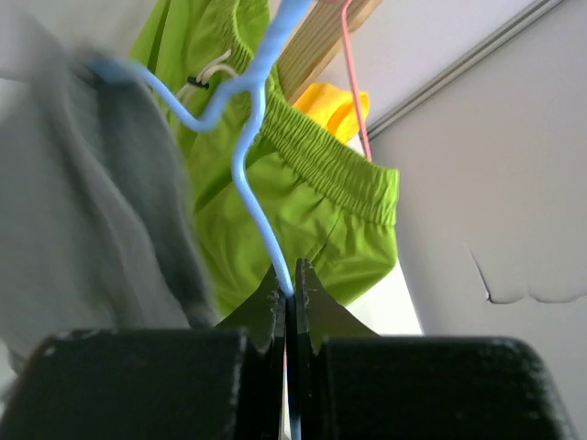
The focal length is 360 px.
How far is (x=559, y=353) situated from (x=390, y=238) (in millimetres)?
696

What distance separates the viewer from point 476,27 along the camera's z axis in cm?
77.9

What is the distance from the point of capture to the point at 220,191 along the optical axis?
0.415 m

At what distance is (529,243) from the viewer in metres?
0.775

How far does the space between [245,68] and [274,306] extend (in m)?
0.313

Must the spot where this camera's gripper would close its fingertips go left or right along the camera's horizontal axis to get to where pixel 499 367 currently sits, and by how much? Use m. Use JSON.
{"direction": "right", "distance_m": 0.020}

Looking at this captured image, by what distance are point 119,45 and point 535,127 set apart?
82.8cm

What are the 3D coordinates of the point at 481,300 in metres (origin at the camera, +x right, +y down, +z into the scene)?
(0.447, 0.196, 0.857)

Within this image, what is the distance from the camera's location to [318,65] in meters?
0.351

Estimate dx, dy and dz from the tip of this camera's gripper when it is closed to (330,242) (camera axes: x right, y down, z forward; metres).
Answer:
(0.031, 0.002, 0.169)

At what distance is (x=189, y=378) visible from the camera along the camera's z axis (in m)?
0.030

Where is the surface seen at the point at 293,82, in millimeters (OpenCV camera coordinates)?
(-5, -145, 375)

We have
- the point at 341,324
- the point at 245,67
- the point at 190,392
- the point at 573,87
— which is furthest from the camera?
the point at 573,87

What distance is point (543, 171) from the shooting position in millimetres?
754

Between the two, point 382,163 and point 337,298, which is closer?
point 337,298

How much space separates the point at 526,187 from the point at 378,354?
0.902 m

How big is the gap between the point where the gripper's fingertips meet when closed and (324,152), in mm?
194

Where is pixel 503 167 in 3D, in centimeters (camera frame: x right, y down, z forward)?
(47.6, -12.1, 81.6)

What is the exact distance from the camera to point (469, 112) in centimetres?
87.6

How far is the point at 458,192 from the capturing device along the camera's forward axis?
0.902 meters

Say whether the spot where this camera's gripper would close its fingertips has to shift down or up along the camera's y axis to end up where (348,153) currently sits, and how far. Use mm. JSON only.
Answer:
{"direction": "up", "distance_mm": 75}

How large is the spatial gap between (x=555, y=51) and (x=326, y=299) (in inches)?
35.74

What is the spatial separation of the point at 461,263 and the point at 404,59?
1.691 ft

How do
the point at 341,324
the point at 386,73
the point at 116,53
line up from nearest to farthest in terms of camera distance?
the point at 341,324 → the point at 116,53 → the point at 386,73

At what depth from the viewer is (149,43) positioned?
446mm

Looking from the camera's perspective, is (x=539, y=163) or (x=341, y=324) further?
(x=539, y=163)

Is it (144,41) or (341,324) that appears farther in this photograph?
(144,41)
